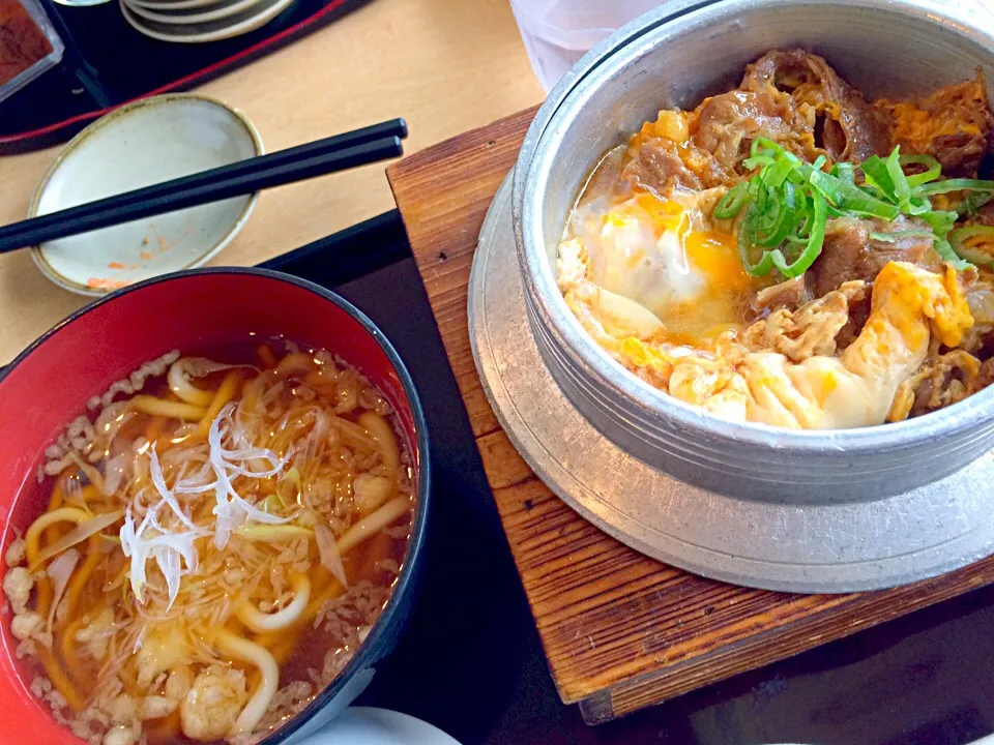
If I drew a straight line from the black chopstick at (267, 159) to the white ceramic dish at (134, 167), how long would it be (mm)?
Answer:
114 millimeters
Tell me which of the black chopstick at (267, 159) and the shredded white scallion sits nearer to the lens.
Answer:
I'd say the shredded white scallion.
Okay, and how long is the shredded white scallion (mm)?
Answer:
close to 55 millimeters
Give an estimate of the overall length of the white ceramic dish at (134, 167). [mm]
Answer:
I make the white ceramic dish at (134, 167) about 105 millimeters.
